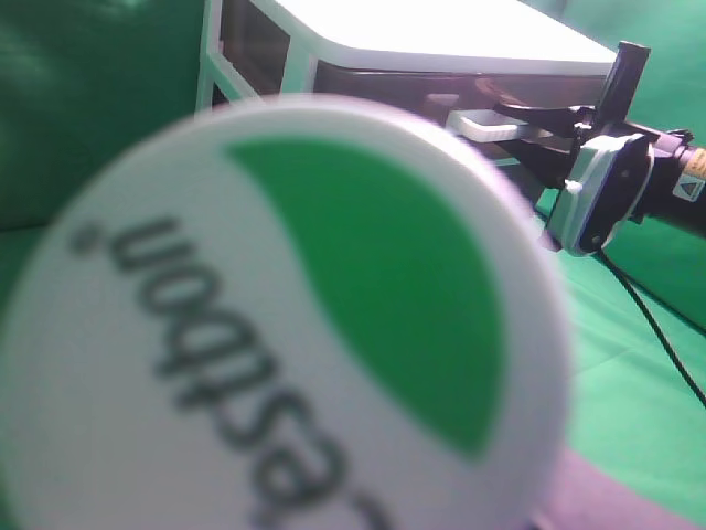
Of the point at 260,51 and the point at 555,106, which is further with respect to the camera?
the point at 555,106

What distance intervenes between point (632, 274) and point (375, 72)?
0.551 meters

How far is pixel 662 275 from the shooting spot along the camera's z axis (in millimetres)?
723

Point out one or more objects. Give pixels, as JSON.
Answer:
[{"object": "black cable", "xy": [651, 320]}, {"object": "green logo", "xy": [388, 293]}]

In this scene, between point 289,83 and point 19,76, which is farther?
point 19,76

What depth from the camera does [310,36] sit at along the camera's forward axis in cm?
35.8

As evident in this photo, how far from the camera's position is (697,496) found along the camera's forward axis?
1.653 ft

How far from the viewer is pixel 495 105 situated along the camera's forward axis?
1.503ft

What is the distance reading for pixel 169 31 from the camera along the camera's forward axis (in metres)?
0.522

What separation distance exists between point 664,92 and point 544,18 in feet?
0.651

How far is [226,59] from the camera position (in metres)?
0.505

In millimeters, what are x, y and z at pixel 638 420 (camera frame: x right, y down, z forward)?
(292, 177, 561)

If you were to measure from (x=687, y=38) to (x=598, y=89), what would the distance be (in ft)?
0.674

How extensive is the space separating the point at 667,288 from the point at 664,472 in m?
0.284

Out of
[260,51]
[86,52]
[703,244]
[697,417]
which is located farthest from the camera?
[703,244]

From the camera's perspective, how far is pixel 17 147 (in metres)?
0.514

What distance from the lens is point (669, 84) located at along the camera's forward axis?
66.4 centimetres

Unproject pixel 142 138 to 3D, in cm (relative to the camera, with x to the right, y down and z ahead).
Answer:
(-22.1, -11.4, 57.4)
